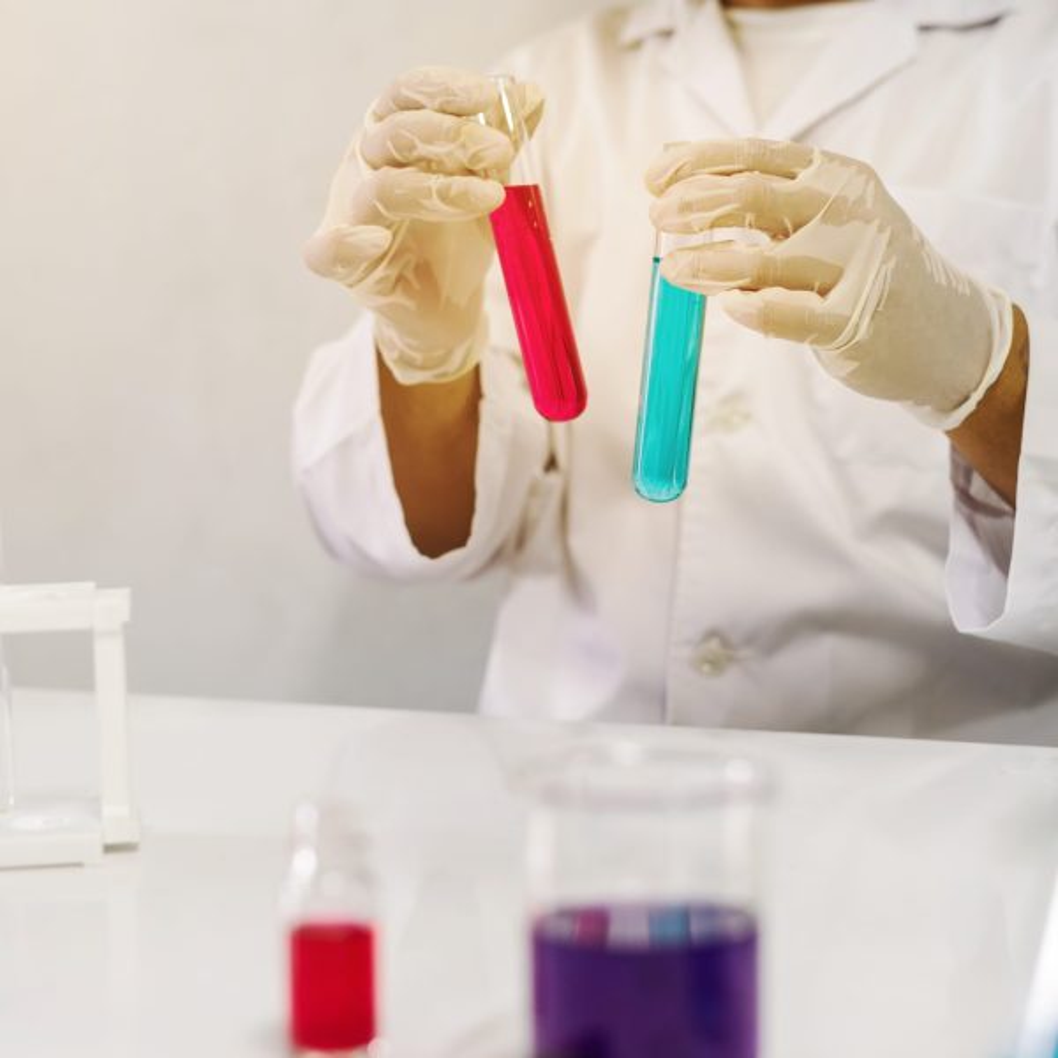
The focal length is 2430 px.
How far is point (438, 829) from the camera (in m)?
0.970
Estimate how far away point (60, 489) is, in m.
1.601
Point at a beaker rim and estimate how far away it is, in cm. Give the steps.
Position in the image: (642, 778)
Edges: (515, 776), (773, 780)
Size in pixels = sqrt((773 - 515)**2 + (780 - 776)**2) = 258 px
Physical size ~ 7.2 cm
Distance from the camera = focal length * physical size / size in pixels = 2430 * 7.2 / 258 = 67.8 cm
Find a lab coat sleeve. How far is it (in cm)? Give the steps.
Position in the image: (367, 473)
Edges: (297, 431), (529, 501)
Size in pixels = sqrt((529 - 297)**2 + (501 - 431)**2) = 242 px
Physical size ~ 13.2 cm
Distance from the camera = focal length * physical size / size in pixels = 2430 * 13.2 / 242 = 132.5 cm
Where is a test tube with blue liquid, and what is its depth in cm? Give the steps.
Position in the image: (667, 381)
Edges: (660, 501), (678, 237)
Size in pixels = sqrt((678 - 660)**2 + (501 - 237)**2) = 265 px
Physical size ~ 11.3 cm
Distance from the camera = focal length * physical size / size in pixels = 2430 * 11.3 / 265 = 103.6 cm
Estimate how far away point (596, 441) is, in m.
1.333
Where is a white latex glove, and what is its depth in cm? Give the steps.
Position in the image: (831, 270)
Edges: (658, 157), (993, 379)
Size in pixels = sqrt((993 - 658)**2 + (379 - 157)**2) = 402 px
Physical size ~ 17.7 cm
Distance from the camera = focal length * physical size / size in pixels = 2430 * 17.7 / 402 = 107.0 cm
